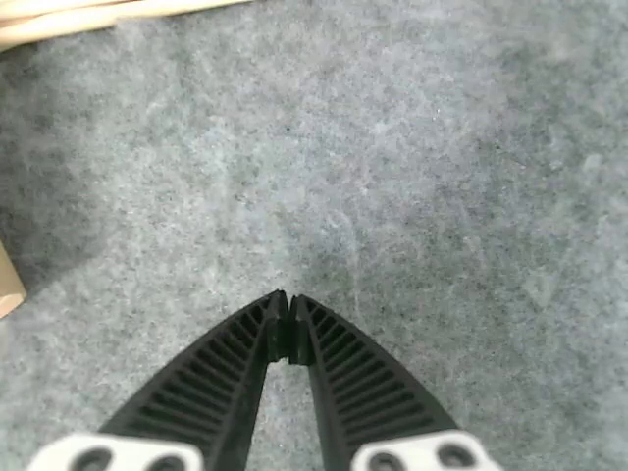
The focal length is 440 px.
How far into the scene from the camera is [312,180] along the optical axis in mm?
142

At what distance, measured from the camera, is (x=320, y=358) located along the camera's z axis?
0.320ft

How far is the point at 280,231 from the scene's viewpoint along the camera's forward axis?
0.142 meters

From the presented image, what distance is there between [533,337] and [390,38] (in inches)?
4.03

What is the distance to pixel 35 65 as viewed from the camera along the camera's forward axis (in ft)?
0.506

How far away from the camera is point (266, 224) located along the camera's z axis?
0.142 m

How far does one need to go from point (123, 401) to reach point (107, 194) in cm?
6.6

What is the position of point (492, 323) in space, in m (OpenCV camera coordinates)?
(0.055, 0.028, 0.134)

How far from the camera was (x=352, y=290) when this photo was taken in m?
0.138

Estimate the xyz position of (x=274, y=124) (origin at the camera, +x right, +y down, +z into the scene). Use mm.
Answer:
(-11, -35, 145)

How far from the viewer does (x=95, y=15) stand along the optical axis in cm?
15.1

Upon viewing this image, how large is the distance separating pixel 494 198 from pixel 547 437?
0.233 feet

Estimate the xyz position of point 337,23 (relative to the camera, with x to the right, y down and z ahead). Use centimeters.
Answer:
(0.9, -6.8, 14.6)

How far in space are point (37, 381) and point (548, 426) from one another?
157mm

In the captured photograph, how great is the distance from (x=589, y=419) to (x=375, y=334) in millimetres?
65

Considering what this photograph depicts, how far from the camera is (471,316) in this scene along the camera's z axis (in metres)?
0.135

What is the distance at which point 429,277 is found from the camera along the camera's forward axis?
0.448 feet

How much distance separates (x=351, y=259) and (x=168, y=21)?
0.101 m
